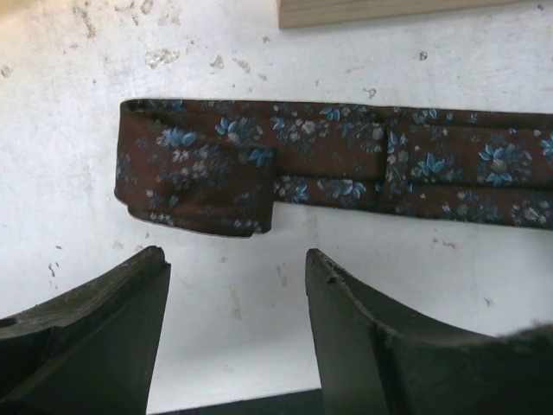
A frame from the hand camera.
The left/right gap between the gripper fingers and the fabric @ (217, 157) measures 9 millimetres left.
In camera coordinates, the fabric @ (217, 157) has a depth of 174 millimetres.
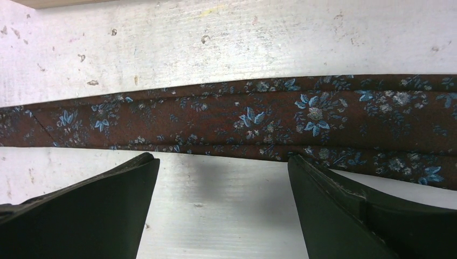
The left/right gap between the gripper fingers and the fabric @ (370, 124) measures 86 millimetres right.
In camera coordinates, the fabric @ (370, 124) has a depth of 134 millimetres.
